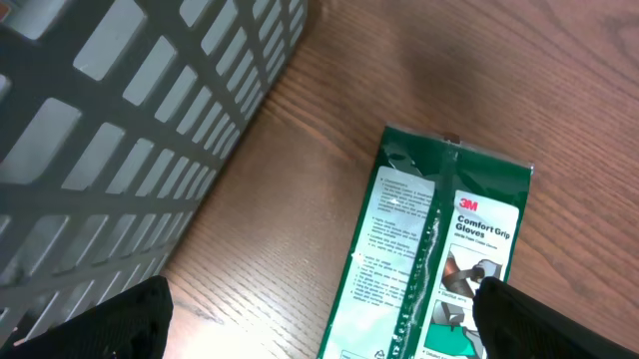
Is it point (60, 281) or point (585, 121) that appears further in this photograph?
point (585, 121)

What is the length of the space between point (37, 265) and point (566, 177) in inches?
14.79

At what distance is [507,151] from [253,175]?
0.238 metres

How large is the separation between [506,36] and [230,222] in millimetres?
322

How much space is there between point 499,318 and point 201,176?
195mm

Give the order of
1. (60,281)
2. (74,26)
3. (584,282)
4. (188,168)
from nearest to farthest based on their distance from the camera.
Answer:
(74,26), (60,281), (188,168), (584,282)

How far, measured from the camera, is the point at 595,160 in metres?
0.298

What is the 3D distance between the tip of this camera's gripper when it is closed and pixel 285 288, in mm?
203

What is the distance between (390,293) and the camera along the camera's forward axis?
0.272m

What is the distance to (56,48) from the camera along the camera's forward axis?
0.081 metres

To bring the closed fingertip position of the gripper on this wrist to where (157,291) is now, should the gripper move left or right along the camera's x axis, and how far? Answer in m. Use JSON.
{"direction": "left", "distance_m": 0.044}

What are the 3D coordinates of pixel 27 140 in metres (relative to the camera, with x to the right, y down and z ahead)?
(-0.079, -0.011, 0.086)

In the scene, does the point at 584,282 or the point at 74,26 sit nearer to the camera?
the point at 74,26

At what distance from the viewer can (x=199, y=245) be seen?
0.293m

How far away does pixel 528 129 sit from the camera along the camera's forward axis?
0.995 ft

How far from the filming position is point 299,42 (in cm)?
31.9

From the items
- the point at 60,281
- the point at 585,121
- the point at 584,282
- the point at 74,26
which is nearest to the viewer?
the point at 74,26

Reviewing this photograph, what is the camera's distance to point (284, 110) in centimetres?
30.9

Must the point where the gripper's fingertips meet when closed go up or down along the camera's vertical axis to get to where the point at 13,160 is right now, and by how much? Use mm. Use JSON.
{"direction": "up", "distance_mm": 39}

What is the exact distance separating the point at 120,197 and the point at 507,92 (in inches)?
12.91

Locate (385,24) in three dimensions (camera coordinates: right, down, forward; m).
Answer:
(0.063, -0.155, 0.321)

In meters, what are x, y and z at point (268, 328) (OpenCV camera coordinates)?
(-0.047, 0.130, 0.282)

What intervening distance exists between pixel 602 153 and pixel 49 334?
397mm

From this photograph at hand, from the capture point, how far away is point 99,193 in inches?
4.96

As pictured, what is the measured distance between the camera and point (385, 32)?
319 millimetres

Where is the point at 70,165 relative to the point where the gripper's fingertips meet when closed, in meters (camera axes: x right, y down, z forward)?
(-0.081, -0.039, 0.009)

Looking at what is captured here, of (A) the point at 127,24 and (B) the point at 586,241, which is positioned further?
(B) the point at 586,241
